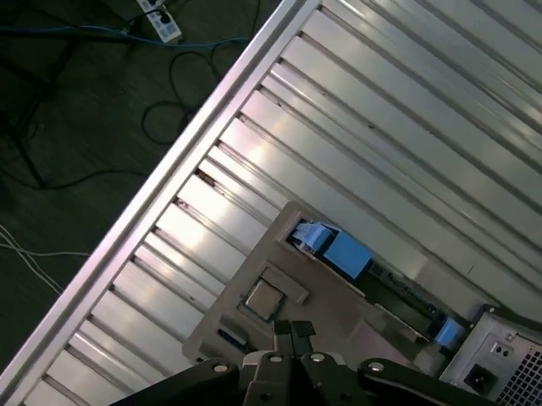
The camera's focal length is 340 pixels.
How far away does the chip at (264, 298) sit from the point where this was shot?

The depth is 35.8 cm.

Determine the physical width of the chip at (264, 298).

It measures about 3.3 cm.

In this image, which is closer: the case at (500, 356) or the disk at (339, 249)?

It's the disk.

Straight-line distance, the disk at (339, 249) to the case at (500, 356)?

That's roughly 25.6 cm.

